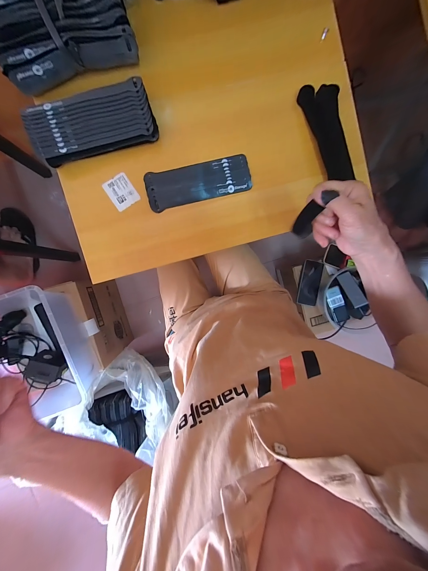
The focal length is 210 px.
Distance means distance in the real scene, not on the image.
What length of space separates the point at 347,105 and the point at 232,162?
0.26 metres

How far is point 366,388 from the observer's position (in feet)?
0.65

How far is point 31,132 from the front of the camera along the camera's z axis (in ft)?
1.11

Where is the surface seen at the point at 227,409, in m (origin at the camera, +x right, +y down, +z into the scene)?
(0.015, 0.136, 0.228)

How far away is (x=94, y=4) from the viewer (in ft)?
1.00

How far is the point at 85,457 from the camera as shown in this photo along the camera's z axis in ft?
0.91

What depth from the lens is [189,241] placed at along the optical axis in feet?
1.42

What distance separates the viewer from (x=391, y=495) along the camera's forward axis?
0.12 metres

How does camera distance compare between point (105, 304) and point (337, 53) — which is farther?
point (105, 304)

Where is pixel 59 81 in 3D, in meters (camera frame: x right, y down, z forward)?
(-0.264, -0.350, 0.356)

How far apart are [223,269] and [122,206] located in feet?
0.84

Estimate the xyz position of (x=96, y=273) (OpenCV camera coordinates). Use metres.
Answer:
(-0.225, -0.023, 0.399)

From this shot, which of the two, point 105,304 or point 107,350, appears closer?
point 107,350

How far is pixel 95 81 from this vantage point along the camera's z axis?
0.38 meters

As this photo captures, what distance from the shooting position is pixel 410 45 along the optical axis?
2.371 ft

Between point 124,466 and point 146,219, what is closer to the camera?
point 124,466

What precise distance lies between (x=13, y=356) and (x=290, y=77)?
960 millimetres

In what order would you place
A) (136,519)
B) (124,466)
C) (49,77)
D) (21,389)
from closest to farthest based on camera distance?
(136,519) < (21,389) < (124,466) < (49,77)

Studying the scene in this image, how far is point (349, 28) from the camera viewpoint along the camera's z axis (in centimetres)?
84.2

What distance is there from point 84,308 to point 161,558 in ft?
1.95

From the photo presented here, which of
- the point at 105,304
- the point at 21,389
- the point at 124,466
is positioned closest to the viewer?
the point at 21,389

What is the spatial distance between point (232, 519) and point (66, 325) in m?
0.54

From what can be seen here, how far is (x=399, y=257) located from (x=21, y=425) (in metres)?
0.49
